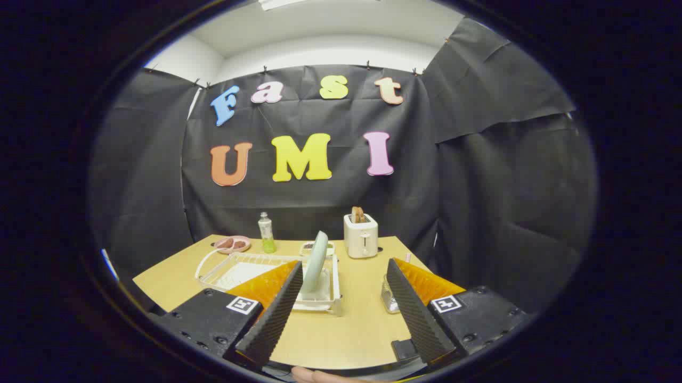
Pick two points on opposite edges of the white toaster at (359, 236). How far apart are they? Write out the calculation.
True size: about 13.4 cm
Edge pixels: (344, 236), (377, 236)
Apparent size = 377 - 344 = 33 px
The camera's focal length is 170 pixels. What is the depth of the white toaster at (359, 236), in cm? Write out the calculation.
Depth = focal length * true size / apparent size = 170 * 13.4 / 33 = 69.0 cm
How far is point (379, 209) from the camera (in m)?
1.043
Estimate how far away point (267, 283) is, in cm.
9.4
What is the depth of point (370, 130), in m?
1.009
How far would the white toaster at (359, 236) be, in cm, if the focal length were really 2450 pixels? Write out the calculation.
Depth = focal length * true size / apparent size = 2450 * 13.4 / 33 = 994.8 cm
